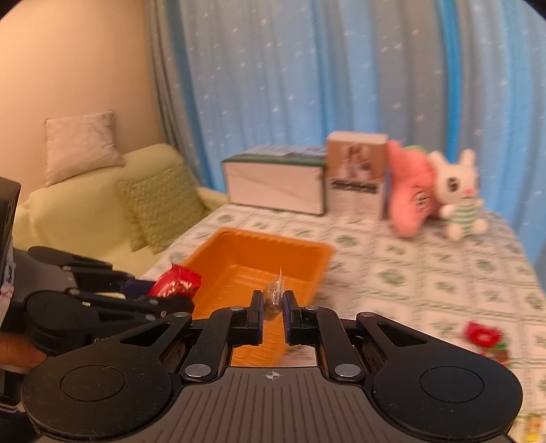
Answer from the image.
Does the gap between the lens and the spot at (x=331, y=379) exceed 0.1 m?
Answer:
No.
Camera distance of the spot at (x=319, y=19)?
Answer:
Approximately 0.641 m.
Of the two, the spot at (x=190, y=267) and the spot at (x=373, y=172), which one is farther back?
Answer:
I think the spot at (x=373, y=172).
Give me the depth of the spot at (x=211, y=337).
Answer:
It's about 0.073 m away.
Work out how far the spot at (x=357, y=49) is from the camera's viewpoint.
Answer:
The depth is 0.603 m.
how far away is the spot at (x=130, y=98) from the camera in this shot
Answer:
Close to 1.259 m.
